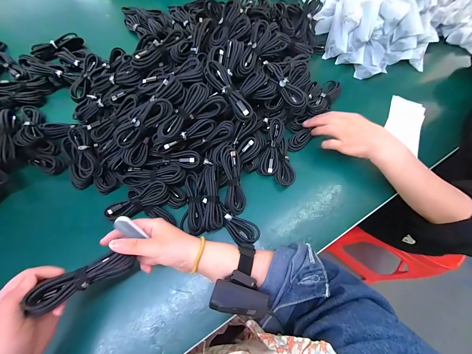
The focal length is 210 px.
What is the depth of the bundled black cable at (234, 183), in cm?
38.7
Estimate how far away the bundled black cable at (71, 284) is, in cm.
25.3
